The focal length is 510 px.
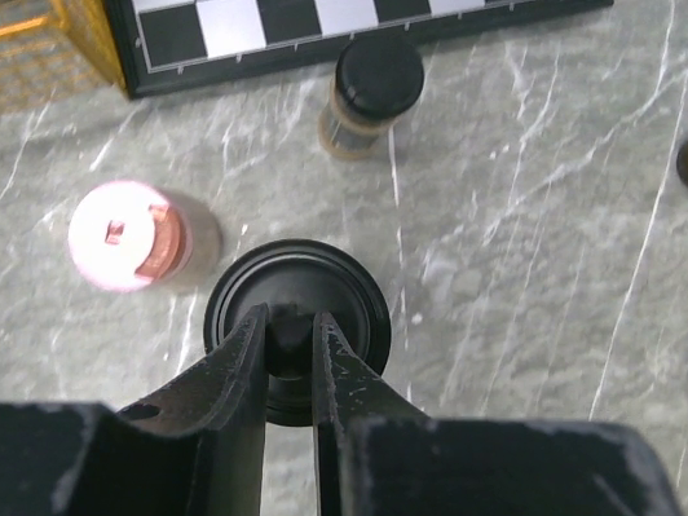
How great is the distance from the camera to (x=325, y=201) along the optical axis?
1.085ft

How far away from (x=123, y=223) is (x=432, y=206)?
203 mm

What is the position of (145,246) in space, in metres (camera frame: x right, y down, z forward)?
(-0.084, -0.005, 0.211)

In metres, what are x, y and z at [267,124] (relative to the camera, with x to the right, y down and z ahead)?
(-0.050, -0.086, 0.325)

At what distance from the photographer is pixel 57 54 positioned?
29.8cm

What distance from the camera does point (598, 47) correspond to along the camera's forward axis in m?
0.360

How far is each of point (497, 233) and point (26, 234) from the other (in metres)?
0.304

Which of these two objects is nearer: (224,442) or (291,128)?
(224,442)

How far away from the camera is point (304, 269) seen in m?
0.168

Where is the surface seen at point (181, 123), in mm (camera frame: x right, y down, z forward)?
(-103, -86, 317)

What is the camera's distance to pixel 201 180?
1.045ft

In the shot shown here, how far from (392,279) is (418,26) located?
0.161m

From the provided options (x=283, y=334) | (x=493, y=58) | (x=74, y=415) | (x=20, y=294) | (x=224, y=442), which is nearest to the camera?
(x=74, y=415)

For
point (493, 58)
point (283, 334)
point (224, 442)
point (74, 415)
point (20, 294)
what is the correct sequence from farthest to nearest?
point (493, 58), point (20, 294), point (283, 334), point (224, 442), point (74, 415)

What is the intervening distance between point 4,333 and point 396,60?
28.0 centimetres

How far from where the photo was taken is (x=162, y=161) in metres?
0.315

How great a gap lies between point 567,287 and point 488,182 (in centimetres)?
9.1

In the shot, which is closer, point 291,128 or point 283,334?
point 283,334

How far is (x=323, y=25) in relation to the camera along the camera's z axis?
309 millimetres

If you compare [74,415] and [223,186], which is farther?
[223,186]

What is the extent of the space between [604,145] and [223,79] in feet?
0.861

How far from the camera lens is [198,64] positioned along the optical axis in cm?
29.8

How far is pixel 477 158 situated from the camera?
1.137 feet
